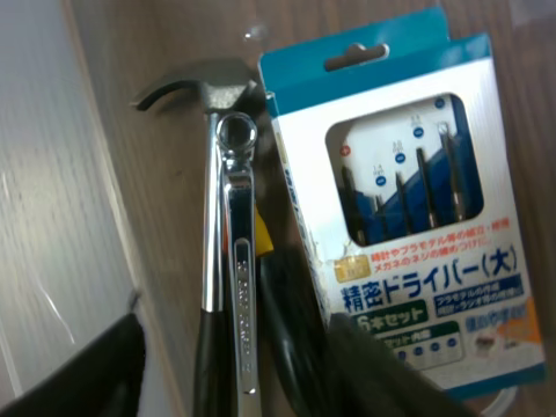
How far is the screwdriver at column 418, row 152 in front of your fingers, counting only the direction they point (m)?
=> 0.06 m
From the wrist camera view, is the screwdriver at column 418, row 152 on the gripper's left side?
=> nope
